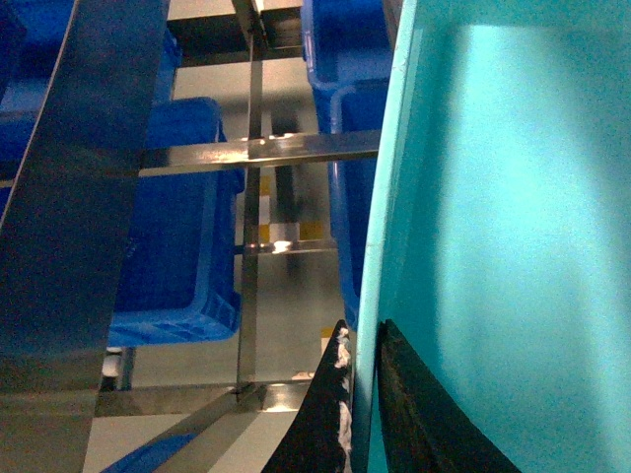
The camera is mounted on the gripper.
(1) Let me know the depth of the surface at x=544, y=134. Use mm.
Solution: Around 196 millimeters
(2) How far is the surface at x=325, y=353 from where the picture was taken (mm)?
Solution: Around 83 millimeters
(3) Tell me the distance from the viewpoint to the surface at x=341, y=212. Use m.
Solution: Around 0.489 meters
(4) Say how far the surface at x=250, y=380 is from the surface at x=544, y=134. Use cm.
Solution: Around 50.4 centimeters
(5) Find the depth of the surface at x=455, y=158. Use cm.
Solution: Around 19.3 centimeters
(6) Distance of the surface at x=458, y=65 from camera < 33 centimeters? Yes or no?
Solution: Yes
